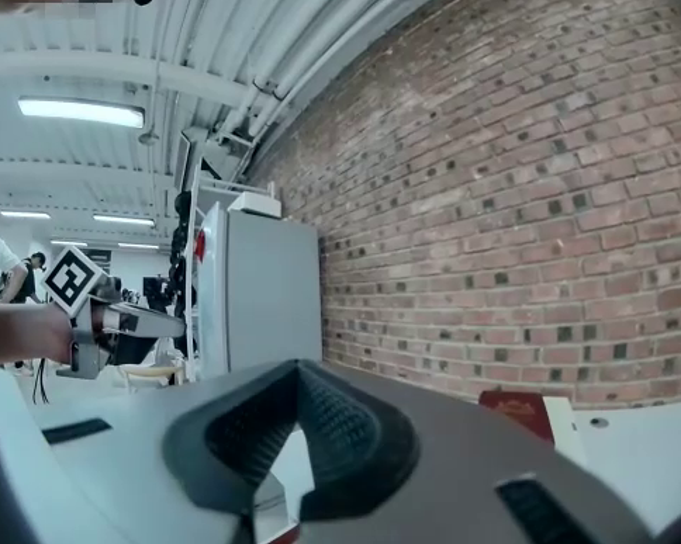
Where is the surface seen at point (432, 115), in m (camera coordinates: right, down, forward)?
(0.406, -0.631, 0.736)

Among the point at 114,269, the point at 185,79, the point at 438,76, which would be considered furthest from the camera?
the point at 114,269

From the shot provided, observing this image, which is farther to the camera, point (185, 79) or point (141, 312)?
point (185, 79)

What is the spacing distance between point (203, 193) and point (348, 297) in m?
1.188

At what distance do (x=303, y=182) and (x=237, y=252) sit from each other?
817mm

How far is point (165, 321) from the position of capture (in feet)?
0.661

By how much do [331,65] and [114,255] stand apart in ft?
19.615

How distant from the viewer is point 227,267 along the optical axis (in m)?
0.779

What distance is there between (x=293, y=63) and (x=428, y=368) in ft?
6.024

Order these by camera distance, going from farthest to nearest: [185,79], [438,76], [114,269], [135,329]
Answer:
[114,269], [185,79], [438,76], [135,329]

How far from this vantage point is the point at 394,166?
881mm

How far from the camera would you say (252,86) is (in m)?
1.067

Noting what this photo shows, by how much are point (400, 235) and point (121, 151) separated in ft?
11.192

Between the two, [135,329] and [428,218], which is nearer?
[135,329]

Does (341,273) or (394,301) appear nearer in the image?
(394,301)

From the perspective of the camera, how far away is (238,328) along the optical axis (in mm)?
797

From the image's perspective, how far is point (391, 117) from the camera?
87.1cm

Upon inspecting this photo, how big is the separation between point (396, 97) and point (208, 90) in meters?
1.510

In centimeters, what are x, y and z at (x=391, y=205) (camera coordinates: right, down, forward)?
(22.8, -28.4, 90.1)

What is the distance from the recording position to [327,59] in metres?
0.933

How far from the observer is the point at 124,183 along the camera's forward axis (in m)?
1.993

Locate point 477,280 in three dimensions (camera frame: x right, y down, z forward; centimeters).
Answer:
(45.8, 3.3, 66.9)

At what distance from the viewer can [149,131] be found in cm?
123.3
